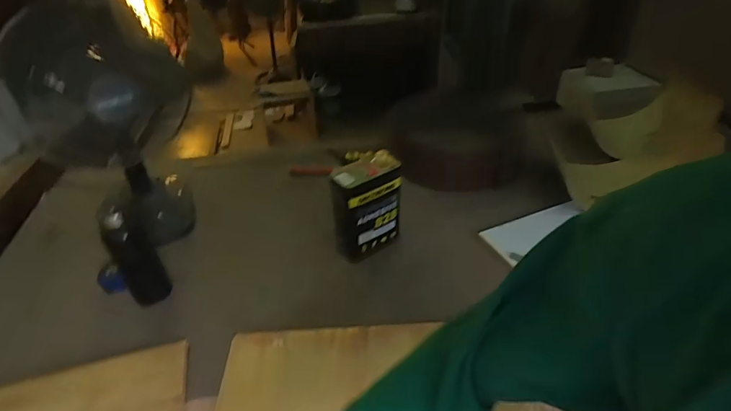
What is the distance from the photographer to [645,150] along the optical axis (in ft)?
4.589

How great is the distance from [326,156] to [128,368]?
886mm

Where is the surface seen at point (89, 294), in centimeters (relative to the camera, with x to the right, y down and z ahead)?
(-67.2, 21.6, 100.8)

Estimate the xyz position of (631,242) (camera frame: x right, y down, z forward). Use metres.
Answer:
(0.134, 0.019, 0.208)

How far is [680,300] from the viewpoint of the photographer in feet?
0.617

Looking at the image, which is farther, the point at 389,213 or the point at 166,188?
the point at 166,188

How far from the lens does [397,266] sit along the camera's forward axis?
107.0cm

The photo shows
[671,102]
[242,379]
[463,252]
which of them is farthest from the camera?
[671,102]

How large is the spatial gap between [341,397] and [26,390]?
2.067 ft

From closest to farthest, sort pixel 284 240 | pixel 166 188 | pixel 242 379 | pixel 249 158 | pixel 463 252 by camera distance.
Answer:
1. pixel 242 379
2. pixel 284 240
3. pixel 463 252
4. pixel 166 188
5. pixel 249 158

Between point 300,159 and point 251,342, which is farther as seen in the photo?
point 300,159

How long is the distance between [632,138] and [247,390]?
1.511 m

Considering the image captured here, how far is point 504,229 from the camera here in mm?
1150

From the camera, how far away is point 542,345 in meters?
0.303

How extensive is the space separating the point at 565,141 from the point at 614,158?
7.35 inches

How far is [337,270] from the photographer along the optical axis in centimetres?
102.3

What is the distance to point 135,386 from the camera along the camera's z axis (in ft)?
2.615

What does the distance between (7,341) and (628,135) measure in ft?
6.330

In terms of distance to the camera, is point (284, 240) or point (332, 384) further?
point (284, 240)

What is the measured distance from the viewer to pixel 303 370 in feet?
2.883

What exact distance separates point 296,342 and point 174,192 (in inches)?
25.73

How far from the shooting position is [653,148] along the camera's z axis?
58.72 inches

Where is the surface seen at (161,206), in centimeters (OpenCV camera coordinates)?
(-62.7, 0.3, 127.2)
